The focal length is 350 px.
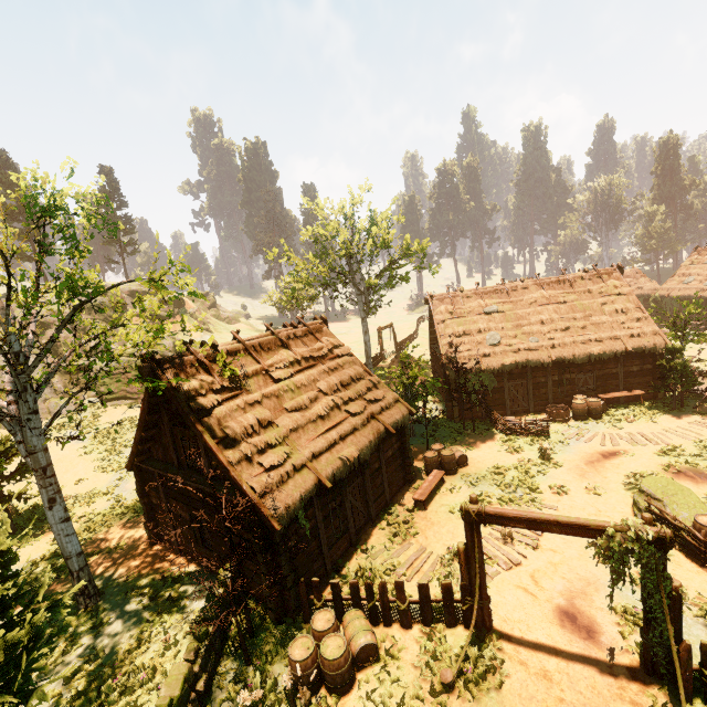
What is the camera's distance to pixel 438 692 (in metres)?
7.85

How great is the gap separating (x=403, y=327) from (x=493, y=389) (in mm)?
40395

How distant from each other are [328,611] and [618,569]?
6805mm

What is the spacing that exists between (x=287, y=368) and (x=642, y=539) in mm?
11312

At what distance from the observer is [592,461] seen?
15867 millimetres

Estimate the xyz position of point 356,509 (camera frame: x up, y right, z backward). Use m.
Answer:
(-5.91, 0.10, -13.37)

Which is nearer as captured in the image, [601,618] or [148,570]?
[601,618]

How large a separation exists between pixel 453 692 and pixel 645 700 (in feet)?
12.5

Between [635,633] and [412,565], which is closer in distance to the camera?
[635,633]

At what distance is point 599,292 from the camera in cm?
2267

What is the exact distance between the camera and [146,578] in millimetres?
12914

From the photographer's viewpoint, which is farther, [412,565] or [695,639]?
[412,565]

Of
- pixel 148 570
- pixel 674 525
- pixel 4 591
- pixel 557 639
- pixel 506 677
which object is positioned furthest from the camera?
pixel 148 570

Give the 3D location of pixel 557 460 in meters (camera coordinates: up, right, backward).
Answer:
(-4.95, 9.46, -16.41)

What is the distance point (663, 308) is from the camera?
1544 inches

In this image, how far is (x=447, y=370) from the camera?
21.3m

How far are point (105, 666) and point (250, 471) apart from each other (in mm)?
6506

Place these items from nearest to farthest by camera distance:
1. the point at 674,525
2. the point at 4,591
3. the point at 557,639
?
the point at 4,591, the point at 557,639, the point at 674,525

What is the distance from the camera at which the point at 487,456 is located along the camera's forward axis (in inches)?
698

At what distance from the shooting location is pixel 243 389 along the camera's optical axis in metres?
12.2

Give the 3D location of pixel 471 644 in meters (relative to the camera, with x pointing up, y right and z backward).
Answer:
(-7.22, 2.92, -8.77)

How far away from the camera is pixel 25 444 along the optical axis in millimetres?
11086

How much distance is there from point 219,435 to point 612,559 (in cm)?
1007
